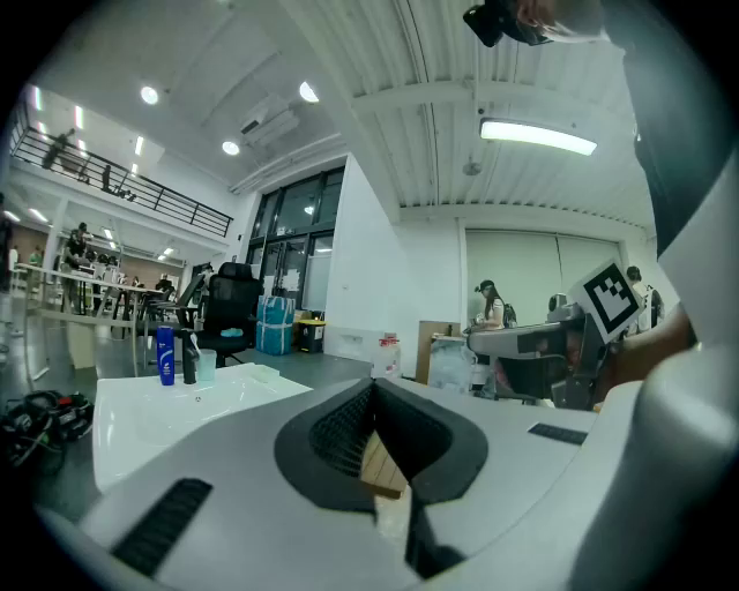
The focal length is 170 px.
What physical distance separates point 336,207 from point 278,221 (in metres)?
1.94

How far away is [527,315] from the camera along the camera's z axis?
2082 mm

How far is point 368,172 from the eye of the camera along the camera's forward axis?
1755 mm

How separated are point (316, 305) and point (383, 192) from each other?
254.5 centimetres

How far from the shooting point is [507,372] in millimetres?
179

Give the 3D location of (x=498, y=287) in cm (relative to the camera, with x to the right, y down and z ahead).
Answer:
(191.2, -9.7, 227.9)

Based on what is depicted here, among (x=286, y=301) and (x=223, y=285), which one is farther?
(x=286, y=301)

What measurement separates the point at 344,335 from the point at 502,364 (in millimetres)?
2726

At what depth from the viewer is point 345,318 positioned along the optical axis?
115.85 inches

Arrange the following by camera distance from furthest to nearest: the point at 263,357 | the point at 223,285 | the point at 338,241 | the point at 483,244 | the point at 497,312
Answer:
the point at 338,241 > the point at 483,244 > the point at 263,357 > the point at 497,312 > the point at 223,285

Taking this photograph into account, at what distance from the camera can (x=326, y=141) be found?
10.651 ft

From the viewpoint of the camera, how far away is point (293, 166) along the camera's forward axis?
4007mm

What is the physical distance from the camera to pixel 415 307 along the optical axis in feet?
8.49

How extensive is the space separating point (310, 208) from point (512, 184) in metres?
4.27

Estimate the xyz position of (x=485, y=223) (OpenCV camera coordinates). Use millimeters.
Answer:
(1801, -1120, 2341)

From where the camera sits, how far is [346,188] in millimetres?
3359

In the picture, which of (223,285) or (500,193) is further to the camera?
(500,193)
